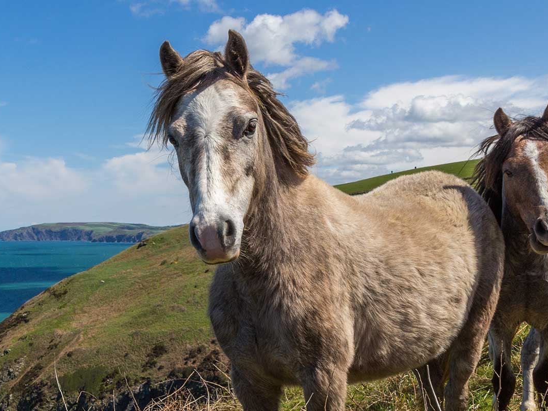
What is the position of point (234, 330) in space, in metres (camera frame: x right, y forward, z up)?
(-0.23, 2.96, -0.73)

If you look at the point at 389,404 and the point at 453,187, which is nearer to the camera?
the point at 453,187

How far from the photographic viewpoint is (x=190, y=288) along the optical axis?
114ft

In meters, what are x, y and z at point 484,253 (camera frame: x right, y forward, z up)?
(1.67, 4.08, -0.38)

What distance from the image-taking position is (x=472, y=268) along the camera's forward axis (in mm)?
3895

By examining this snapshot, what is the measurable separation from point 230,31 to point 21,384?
35.5 metres

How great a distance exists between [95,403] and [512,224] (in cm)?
2707

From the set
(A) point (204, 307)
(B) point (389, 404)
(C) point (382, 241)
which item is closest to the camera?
(C) point (382, 241)

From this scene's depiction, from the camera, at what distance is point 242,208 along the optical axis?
2.56 meters

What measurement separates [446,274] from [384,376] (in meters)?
0.85

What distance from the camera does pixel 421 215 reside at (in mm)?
3900

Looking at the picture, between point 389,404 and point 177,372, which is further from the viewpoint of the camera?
point 177,372

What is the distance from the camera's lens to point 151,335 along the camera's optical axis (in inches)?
1212

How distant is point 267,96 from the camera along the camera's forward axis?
10.3ft

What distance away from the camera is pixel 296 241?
2960 mm

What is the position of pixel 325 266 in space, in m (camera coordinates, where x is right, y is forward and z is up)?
(0.30, 2.99, -0.36)

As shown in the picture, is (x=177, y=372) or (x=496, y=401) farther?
(x=177, y=372)

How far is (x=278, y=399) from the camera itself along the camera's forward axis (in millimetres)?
3196

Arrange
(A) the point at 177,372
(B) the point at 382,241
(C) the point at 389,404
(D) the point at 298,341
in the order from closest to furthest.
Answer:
(D) the point at 298,341
(B) the point at 382,241
(C) the point at 389,404
(A) the point at 177,372

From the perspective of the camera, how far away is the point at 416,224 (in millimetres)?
3736

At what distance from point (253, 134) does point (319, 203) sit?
29.0 inches

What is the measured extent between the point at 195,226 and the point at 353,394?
193 inches

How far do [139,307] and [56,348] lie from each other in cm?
614
